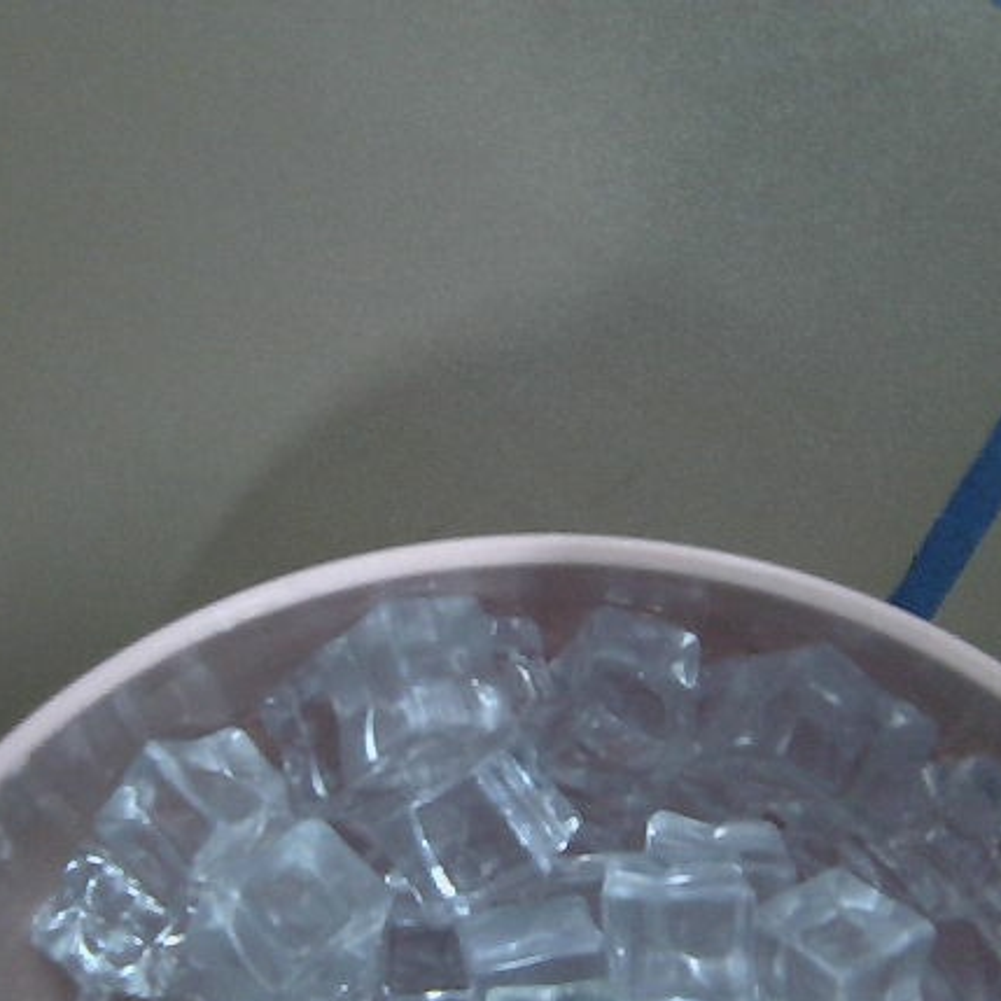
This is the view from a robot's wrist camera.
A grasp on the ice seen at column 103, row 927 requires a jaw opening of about 0.9 inches.
